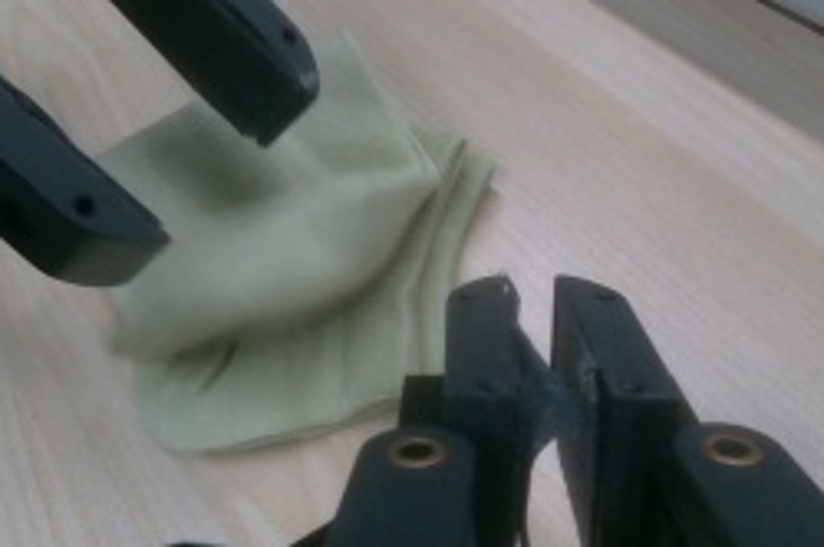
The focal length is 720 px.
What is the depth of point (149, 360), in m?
0.178
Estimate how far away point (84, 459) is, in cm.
16.6
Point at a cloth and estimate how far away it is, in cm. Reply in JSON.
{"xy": [281, 370], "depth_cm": 17.0}
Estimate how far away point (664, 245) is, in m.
0.172
